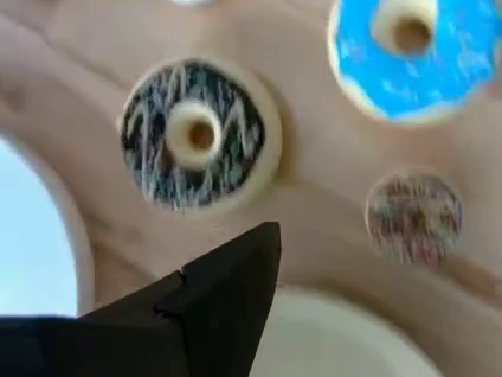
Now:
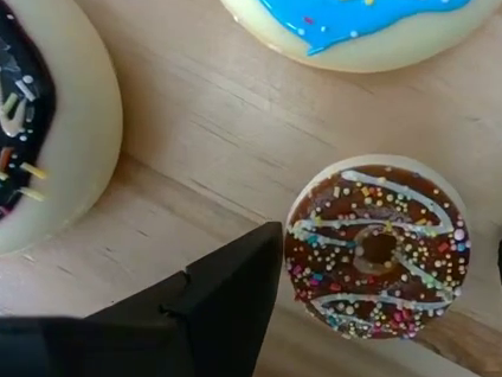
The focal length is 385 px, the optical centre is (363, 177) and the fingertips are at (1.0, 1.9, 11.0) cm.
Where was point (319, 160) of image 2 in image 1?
[386, 170]
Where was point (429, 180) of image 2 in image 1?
[440, 179]
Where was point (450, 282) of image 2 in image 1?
[452, 235]
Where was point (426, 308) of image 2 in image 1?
[440, 250]
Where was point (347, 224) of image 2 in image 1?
[400, 199]
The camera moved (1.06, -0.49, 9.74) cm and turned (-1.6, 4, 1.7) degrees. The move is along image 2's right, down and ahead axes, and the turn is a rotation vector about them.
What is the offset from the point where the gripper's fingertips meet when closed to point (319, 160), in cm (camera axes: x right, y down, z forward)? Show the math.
In image 1: (386, 170)
Lens distortion: small
Without the rotation = (386, 170) rotated by (1.6, -4, -1.7) degrees = (359, 159)
Parallax in x = 359 − 319 = 40 px
Pixels from centre = 359 − 363 = -4 px
Depth = (focal length × move right − pixels from centre × move ahead) ÷ parallax = (385 × 1.06 − (-4) × 9.74) ÷ 40 = (408.1 − (-38.96)) ÷ 40 = 447.06 ÷ 40 = 11.2 cm
Right of the camera = (x − centre x) × depth ÷ focal length = (319 − 363) × 11.2 ÷ 385 = -1.3 cm
Down from the camera = (y − centre y) × depth ÷ focal length = (160 − 177) × 11.2 ÷ 385 = -0.5 cm
From the fingertips = (right, down, depth) − fingertips = (-1.3, -0.5, 11.2) − (1.0, 1.9, 11.0) = (-2.3, -2.4, 0.2) cm
Would closing now pinch that exact spot? no
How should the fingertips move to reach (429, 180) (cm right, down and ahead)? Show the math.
In image 1: (440, 179)
Lens distortion: small, but there's too little parallax to triangulate reliably
Depth by eye ≈ 9.6 cm
Right of the camera = (x − centre x) × depth ÷ focal length = (429 − 363) × 9.6 ÷ 385 = 1.6 cm
Down from the camera = (y − centre y) × depth ÷ focal length = (180 − 177) × 9.6 ÷ 385 = 0.1 cm
From the fingertips = (right, down, depth) − fingertips = (1.6, 0.1, 9.6) − (1.0, 1.9, 11.0) = (0.6, -1.8, -1.4) cm
Would closing now pinch that exact spot? no
